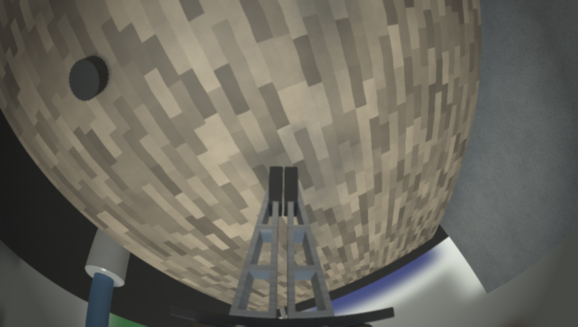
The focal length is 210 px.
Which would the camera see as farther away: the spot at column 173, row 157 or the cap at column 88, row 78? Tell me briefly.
The spot at column 173, row 157, by depth.
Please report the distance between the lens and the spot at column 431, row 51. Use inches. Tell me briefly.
Around 7.0 inches.
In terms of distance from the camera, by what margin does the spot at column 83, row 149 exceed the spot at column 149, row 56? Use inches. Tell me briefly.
My estimate is 0.8 inches.
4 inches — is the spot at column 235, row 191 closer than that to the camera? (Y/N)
N
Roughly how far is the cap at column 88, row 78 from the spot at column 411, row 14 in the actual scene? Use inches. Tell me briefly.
About 11.7 inches apart.
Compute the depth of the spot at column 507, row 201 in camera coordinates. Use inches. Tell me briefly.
It's roughly 10.5 inches from the lens.
